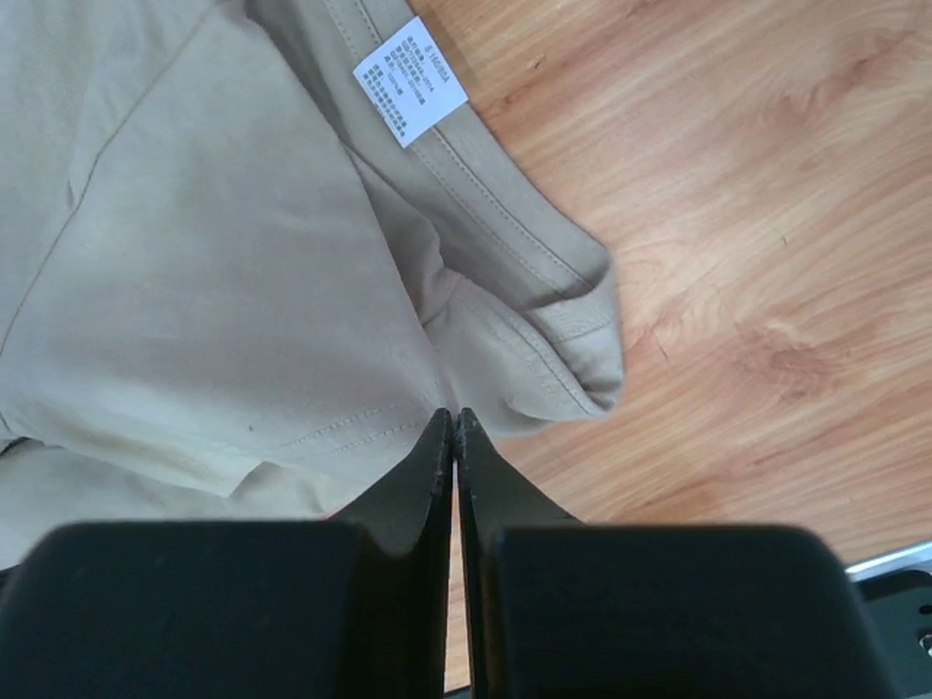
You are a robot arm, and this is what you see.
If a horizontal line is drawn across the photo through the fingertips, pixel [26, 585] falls below it.
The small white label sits 11.7cm from the gripper's fingertips.
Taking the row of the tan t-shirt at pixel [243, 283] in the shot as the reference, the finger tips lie below it.
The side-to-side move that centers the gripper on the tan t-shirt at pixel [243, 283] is 7.6cm left.
